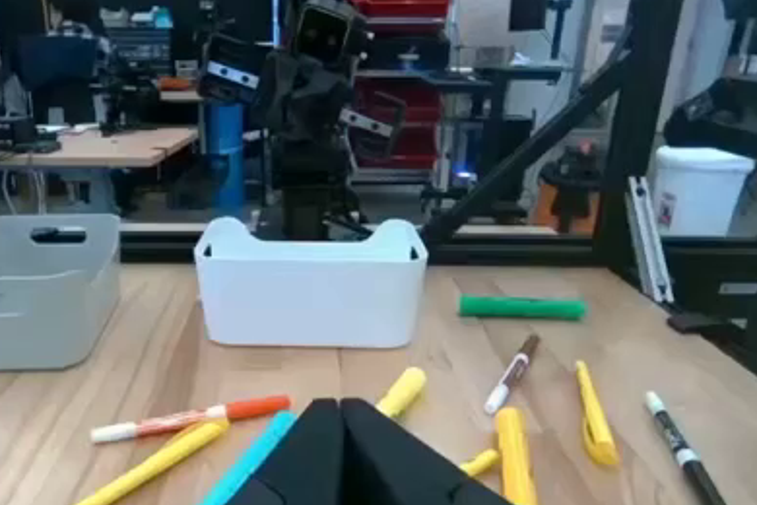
Along the approach direction, how far is the yellow marker at column 200, row 434 past the fingertips? Measure in millimetres. -> 262 millimeters
how far from the thick yellow highlighter at column 511, row 439 are the gripper tips right now
Measure in millimetres. -> 314 millimeters
Identify whether the end effector should move up or down in the wrist image to point at the yellow marker at column 200, row 434. -> Down
